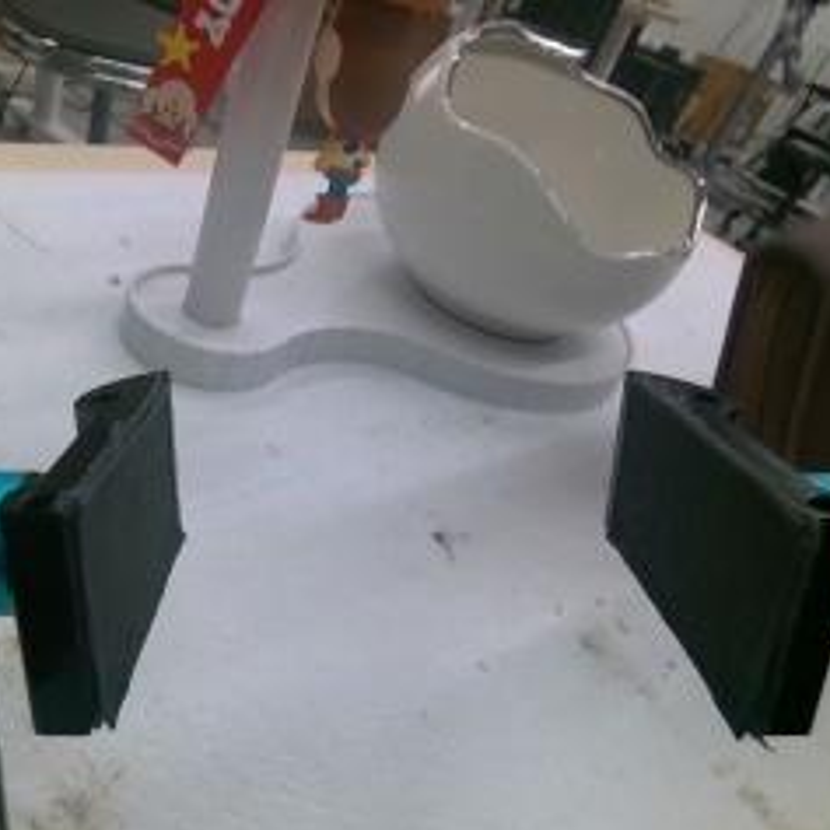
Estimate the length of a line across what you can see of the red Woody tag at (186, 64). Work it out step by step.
Actual size ≈ 1.6 cm
Endpoints: (162, 52), (221, 83)
Size in pixels = √((221 − 162)² + (83 − 52)²) = 67 px
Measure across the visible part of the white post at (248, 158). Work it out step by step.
Actual size ≈ 1.9 cm
Endpoints: (218, 150), (279, 166)
Size in pixels = √((279 − 218)² + (166 − 150)²) = 63 px
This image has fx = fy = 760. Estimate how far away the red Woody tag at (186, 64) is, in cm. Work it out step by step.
Depth = focal length × actual size ÷ size in pixels = 760 × 1.6 ÷ 67 = 18.1 cm
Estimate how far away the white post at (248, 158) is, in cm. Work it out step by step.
Depth = focal length × actual size ÷ size in pixels = 760 × 1.9 ÷ 63 = 22.9 cm
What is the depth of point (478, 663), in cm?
19.8
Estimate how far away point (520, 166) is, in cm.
25.9
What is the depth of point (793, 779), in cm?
20.0
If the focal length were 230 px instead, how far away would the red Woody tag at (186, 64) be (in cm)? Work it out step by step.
Depth = focal length × actual size ÷ size in pixels = 230 × 1.6 ÷ 67 = 5.5 cm
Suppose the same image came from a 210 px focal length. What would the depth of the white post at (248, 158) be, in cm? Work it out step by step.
Depth = focal length × actual size ÷ size in pixels = 210 × 1.9 ÷ 63 = 6.3 cm
